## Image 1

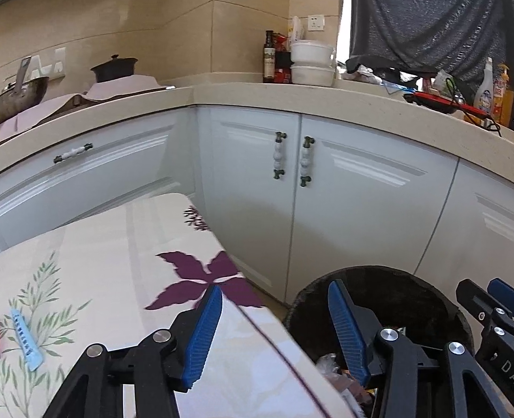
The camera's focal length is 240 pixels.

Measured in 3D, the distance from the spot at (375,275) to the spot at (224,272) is 9.6 in.
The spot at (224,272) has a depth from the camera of 9.7 in.
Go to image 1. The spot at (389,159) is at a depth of 15.8 in.
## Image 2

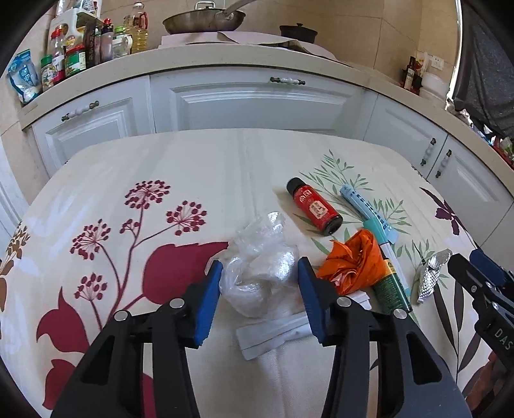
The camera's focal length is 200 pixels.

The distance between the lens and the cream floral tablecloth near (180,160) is 9.8 in.
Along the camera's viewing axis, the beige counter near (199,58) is 13.7 in out.
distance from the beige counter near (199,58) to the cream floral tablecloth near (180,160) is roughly 12.8 in
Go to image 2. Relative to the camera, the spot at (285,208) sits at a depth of 7.8 in.
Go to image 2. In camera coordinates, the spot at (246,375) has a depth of 3.6 in.
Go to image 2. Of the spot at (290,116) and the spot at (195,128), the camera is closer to the spot at (195,128).
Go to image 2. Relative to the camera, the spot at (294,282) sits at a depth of 4.3 in.
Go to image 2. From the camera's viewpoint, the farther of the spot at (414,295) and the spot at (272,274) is the spot at (414,295).
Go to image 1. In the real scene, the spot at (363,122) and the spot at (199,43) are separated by 29.1 in, point to point.
